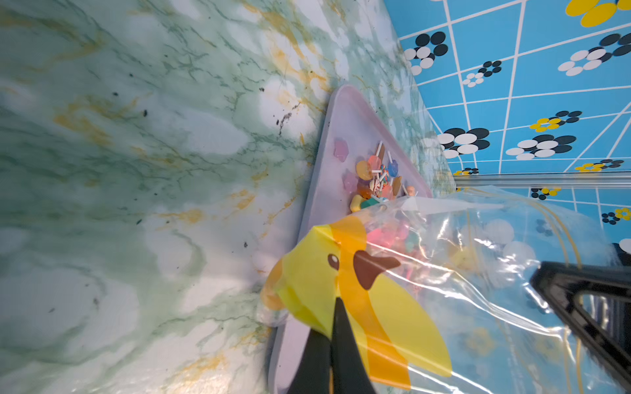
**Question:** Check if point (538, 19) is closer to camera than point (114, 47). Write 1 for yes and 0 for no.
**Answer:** 0

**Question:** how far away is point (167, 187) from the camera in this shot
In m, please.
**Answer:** It's 0.116 meters away.

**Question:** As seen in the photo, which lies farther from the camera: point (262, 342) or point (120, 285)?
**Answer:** Point (262, 342) is the more distant one.

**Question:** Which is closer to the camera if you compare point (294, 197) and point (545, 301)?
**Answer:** The closer one is point (545, 301).

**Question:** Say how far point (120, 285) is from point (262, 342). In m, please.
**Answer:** approx 0.100 meters

